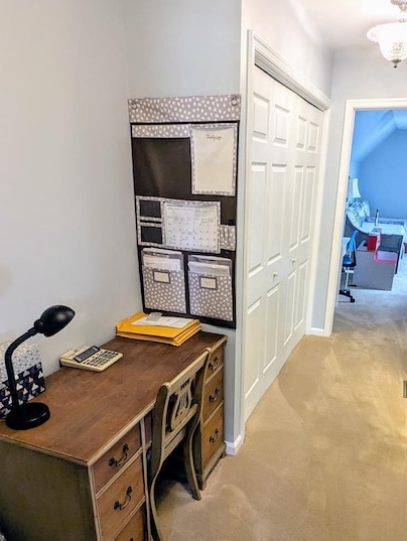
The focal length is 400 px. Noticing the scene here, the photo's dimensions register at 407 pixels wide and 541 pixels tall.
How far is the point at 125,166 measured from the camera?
201 cm

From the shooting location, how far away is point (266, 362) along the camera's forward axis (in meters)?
2.67

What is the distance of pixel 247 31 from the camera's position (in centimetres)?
178

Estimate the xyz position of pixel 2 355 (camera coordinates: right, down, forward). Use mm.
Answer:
(-662, 293, 1387)

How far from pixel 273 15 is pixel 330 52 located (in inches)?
54.9

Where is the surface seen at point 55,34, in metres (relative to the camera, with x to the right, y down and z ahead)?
(-0.51, -0.82, 1.63)

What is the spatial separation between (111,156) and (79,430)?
1.20 meters

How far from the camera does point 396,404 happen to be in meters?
2.53

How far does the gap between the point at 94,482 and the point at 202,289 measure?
3.46 ft

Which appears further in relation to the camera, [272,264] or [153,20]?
[272,264]

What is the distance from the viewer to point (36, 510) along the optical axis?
4.13ft

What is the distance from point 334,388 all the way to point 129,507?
188cm

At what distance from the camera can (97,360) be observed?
66.6 inches

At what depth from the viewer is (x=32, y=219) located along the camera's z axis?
1.56 m

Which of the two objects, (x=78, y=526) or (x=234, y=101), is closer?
(x=78, y=526)

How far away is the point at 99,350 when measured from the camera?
1.79 m

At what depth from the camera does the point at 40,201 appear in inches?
62.5

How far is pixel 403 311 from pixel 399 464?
2.75 m

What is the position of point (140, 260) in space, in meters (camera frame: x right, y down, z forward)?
(-0.31, -0.04, 2.12)

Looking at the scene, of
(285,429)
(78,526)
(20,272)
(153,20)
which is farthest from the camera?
(285,429)

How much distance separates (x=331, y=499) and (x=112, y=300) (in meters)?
1.44

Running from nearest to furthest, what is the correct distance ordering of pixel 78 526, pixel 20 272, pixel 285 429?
1. pixel 78 526
2. pixel 20 272
3. pixel 285 429

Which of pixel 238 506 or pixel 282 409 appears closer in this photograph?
pixel 238 506
